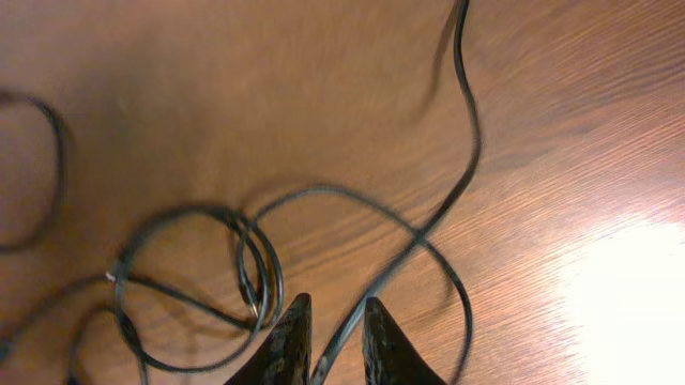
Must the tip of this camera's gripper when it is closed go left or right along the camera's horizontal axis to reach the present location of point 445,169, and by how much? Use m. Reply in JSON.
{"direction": "right", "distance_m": 0.084}

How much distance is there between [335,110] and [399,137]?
2.29 inches

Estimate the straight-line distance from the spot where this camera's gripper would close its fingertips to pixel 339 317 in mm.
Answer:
212

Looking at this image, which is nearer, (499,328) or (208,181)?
(499,328)

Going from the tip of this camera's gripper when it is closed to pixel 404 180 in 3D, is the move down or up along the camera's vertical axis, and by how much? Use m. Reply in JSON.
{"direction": "up", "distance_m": 0.044}

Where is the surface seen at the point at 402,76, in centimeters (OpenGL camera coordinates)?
(5.1, 9.3, -28.0)

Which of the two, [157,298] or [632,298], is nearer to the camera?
[632,298]

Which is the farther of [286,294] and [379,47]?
[286,294]

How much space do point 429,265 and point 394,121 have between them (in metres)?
0.120

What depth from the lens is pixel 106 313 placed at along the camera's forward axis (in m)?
0.339

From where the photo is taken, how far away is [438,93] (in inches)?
10.82

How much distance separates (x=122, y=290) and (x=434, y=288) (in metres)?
0.293

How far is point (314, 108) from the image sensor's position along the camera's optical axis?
29.4cm

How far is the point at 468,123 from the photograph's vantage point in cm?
27.1

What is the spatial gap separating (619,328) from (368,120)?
24.5cm

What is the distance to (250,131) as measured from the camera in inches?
12.04

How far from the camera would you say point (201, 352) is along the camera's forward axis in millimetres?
320

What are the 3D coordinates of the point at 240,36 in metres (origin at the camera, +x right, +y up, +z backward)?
(-0.088, 0.137, -0.306)

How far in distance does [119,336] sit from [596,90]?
467 millimetres

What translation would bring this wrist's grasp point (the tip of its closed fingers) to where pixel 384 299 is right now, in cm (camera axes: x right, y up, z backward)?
(3.8, -5.5, -19.2)

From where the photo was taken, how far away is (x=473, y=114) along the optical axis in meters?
0.270

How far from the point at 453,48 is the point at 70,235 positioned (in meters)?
0.400

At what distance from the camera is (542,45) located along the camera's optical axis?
0.852 ft

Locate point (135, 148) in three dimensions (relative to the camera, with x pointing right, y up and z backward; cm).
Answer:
(-19.4, 4.1, -32.9)

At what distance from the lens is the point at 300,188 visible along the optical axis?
0.979 ft
